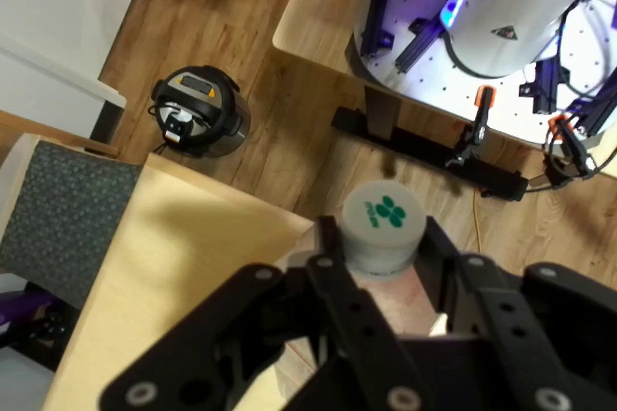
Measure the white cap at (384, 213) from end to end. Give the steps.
True size ≈ 3.7 cm
Opposite edges: (371, 275), (392, 180)
Apparent size = sqrt((392 - 371)^2 + (275 - 180)^2) = 97 px
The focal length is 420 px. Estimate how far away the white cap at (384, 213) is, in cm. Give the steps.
Distance = focal length * true size / apparent size = 420 * 3.7 / 97 = 16.0 cm
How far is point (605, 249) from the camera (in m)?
1.339
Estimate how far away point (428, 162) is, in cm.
138.4
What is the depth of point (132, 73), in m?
1.704
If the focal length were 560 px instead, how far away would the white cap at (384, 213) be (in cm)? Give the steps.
Distance = focal length * true size / apparent size = 560 * 3.7 / 97 = 21.4 cm
